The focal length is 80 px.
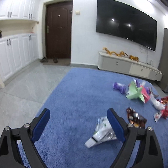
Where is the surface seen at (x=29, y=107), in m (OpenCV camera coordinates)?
(-0.631, 0.266, 0.732)

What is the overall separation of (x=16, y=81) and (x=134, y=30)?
267.5cm

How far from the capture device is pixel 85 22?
4.076 feet

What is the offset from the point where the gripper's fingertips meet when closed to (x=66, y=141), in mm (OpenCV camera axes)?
(-31, 94, 19)

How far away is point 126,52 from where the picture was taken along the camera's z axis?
1.486 m

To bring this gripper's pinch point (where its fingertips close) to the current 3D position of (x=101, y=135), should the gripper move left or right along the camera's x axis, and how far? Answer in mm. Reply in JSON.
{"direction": "right", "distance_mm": 49}

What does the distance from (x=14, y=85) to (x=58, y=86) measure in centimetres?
135.7

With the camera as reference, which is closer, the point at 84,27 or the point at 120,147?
the point at 120,147

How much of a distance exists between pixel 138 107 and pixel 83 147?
0.815ft

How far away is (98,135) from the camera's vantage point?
0.149m

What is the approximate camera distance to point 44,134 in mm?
150

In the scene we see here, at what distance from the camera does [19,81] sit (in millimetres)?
1159

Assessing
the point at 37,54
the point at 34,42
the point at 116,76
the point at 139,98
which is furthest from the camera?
the point at 37,54

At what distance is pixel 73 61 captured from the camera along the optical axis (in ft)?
5.687

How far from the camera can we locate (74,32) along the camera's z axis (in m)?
1.377

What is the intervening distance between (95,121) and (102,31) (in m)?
1.580

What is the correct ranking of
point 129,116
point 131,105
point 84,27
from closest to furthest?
point 129,116, point 131,105, point 84,27

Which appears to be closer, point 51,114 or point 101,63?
point 51,114

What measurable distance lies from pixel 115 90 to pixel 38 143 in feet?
1.118

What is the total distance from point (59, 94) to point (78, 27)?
5.168 ft

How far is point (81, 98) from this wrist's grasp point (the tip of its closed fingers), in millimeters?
155

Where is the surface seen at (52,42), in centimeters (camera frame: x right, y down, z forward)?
(-94.1, -125.8, 203.8)

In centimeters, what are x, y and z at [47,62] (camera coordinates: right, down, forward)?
(-104.1, -64.4, 204.7)

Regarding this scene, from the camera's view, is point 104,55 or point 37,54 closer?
point 104,55

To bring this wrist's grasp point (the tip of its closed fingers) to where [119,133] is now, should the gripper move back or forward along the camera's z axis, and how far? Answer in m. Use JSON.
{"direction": "back", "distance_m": 0.062}

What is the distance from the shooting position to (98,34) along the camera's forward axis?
1.364m

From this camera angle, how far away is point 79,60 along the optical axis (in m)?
1.710
